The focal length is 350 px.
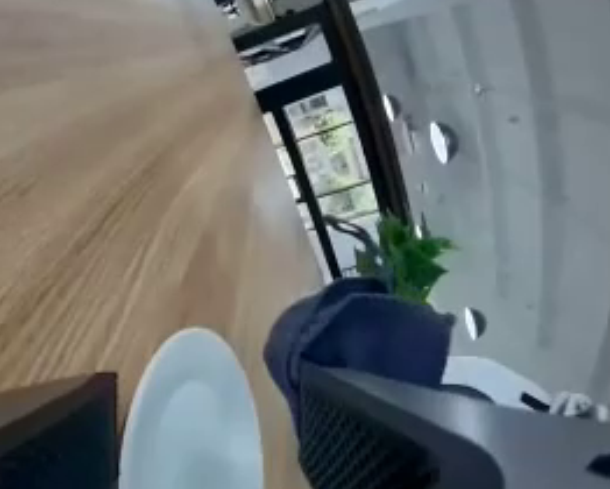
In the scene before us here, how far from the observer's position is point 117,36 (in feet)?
0.62

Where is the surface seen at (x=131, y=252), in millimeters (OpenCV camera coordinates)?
(-88, 5, 165)

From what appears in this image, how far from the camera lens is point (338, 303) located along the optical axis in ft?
0.53

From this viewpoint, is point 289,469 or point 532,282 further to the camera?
point 532,282

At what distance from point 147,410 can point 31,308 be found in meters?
0.07

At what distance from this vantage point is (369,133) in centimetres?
83.5

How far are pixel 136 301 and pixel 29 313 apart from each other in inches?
2.54

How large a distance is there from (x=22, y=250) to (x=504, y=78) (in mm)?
5385

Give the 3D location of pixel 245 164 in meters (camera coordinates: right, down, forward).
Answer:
(-0.075, -0.105, 0.446)

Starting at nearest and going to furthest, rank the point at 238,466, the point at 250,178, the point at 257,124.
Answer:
the point at 238,466
the point at 250,178
the point at 257,124

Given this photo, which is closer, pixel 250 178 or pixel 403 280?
pixel 250 178

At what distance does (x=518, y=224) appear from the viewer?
5.22 metres

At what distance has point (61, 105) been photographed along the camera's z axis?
0.13m

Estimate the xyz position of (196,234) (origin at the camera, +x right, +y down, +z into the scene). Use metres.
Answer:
(-0.078, -0.007, 0.249)

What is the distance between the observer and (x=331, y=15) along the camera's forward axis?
703mm

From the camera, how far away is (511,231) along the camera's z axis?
542.2 centimetres

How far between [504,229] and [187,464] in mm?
6315

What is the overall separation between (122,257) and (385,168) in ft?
2.60

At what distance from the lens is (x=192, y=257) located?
23.3cm

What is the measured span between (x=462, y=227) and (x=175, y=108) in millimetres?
6813

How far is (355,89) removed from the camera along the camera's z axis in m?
0.78

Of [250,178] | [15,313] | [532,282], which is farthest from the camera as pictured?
[532,282]

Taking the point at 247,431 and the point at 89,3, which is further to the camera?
the point at 247,431
